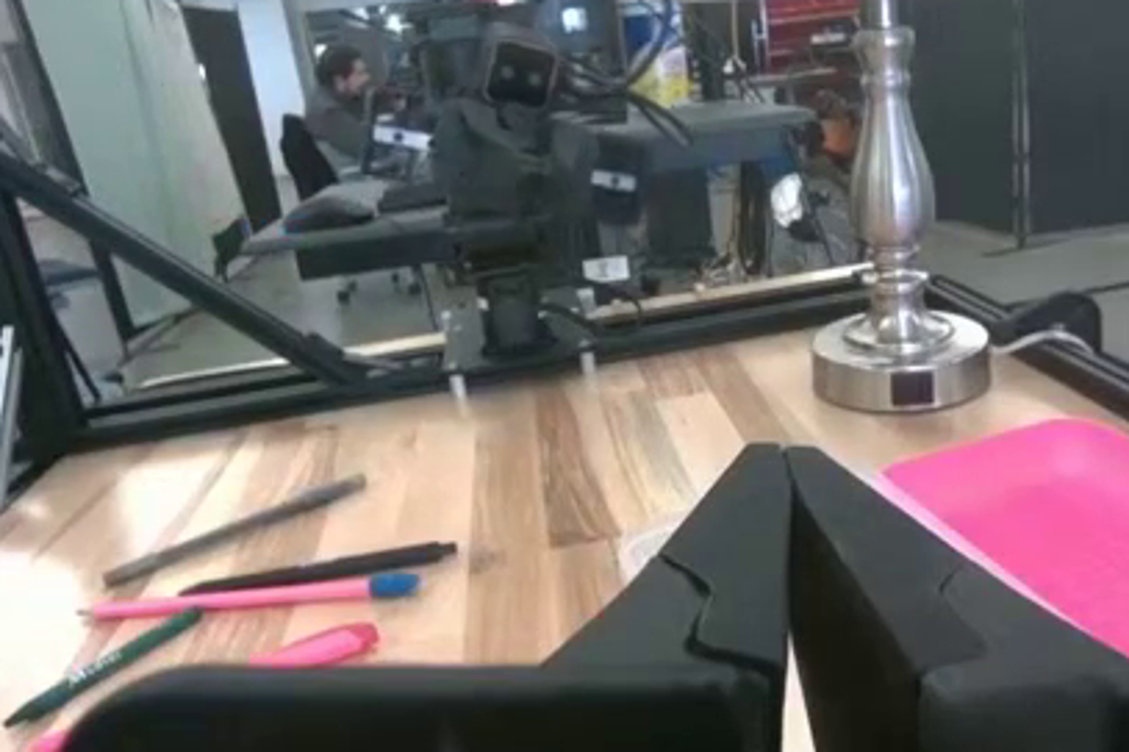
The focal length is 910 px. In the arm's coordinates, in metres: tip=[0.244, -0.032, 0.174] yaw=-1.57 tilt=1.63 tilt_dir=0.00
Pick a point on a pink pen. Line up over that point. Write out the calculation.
Pink pen: pixel (395, 584)
Spot straight below the gripper: below the image
Gap right in the image: about -0.178 m
Gap up in the image: about 0.299 m
Image right, in the arm's axes = (cos(yaw), sin(yaw)) = (cos(-1.57), sin(-1.57)) = (0.001, -1.000)
Image up, in the arm's axes = (-sin(yaw), cos(yaw)) = (1.000, 0.001)
Move = gap right * image right + gap up * image up = -0.178 * (0.001, -1.000) + 0.299 * (1.000, 0.001) = (0.299, 0.178) m
Goal = tip + move = (0.244, -0.032) + (0.299, 0.178) = (0.543, 0.146) m
Distance to move = sqrt(0.299^2 + 0.178^2) = 0.348 m
Lined up before the move (within 0.02 m)? 0.348 >= 0.02, so no
